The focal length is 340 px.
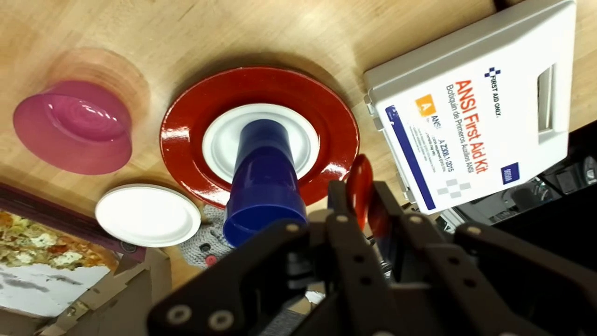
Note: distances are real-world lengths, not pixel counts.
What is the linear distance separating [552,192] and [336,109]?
2.912 ft

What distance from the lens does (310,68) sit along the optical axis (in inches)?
15.42

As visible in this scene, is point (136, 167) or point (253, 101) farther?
point (136, 167)

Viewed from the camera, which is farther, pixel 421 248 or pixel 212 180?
pixel 212 180

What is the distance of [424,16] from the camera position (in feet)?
1.175

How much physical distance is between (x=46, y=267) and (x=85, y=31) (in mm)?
487

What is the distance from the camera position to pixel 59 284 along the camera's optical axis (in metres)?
0.665

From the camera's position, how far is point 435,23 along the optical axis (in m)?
0.364

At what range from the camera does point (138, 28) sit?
34.3 centimetres

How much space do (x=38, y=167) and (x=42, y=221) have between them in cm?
8.5

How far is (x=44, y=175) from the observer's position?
0.473 meters

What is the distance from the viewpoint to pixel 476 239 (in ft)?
0.382

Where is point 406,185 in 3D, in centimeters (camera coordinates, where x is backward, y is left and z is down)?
(-47.9, -15.1, 2.5)

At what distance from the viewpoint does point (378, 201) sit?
0.154 meters

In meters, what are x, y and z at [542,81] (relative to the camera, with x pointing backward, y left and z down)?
(-0.356, -0.253, -0.089)

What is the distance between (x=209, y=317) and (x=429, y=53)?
357 mm

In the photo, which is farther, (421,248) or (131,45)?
(131,45)
